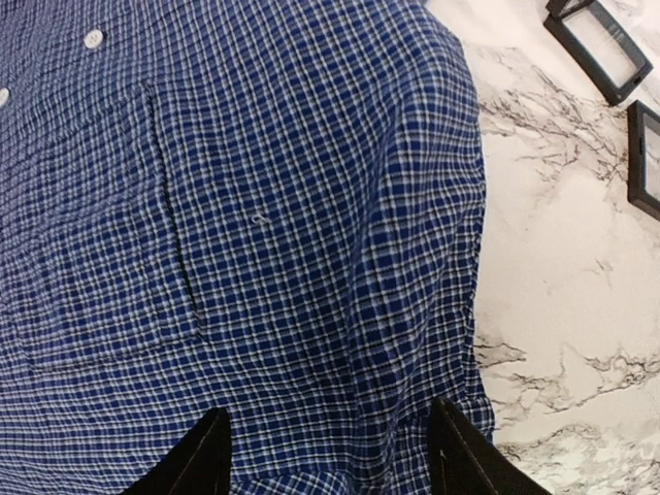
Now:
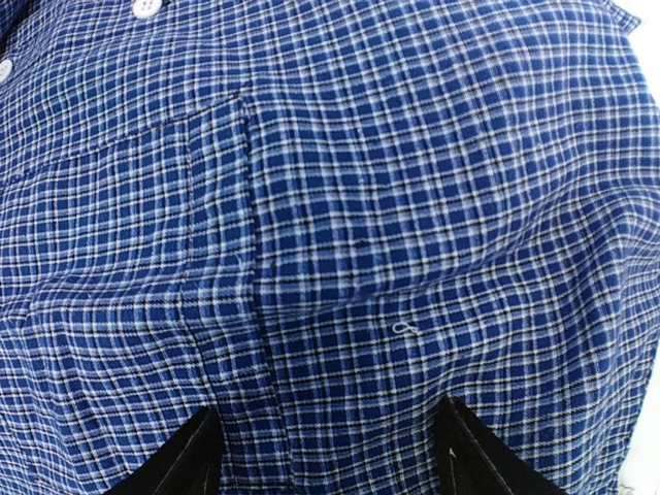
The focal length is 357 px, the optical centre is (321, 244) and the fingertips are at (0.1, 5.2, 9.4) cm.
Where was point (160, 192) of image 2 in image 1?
[109, 148]
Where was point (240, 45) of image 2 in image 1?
[149, 56]
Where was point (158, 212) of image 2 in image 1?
[109, 160]
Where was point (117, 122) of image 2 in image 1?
[81, 114]
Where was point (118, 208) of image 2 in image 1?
[86, 163]
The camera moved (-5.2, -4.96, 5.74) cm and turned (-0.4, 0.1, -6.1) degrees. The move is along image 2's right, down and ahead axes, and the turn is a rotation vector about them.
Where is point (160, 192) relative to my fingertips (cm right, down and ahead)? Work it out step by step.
Same point in image 1: (109, 148)
Lens distortion: too large to triangulate
Estimated depth ≈ 10.0 cm
Right of the camera ≈ -4.9 cm
Down from the camera ≈ -1.6 cm
From the fingertips = (right, down, depth) − fingertips = (-4.9, -1.6, 10.0) − (0.1, 5.2, 9.4) = (-5.0, -6.8, 0.6) cm
Would the fingertips close on that exact spot? no
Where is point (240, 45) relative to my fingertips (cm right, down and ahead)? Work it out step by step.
Same point in image 1: (149, 56)
Lens distortion: too large to triangulate
Estimated depth ≈ 10.8 cm
Right of the camera ≈ -2.8 cm
Down from the camera ≈ -6.9 cm
From the fingertips = (right, down, depth) − fingertips = (-2.8, -6.9, 10.8) − (0.1, 5.2, 9.4) = (-2.9, -12.1, 1.4) cm
Would the fingertips close on that exact spot? no
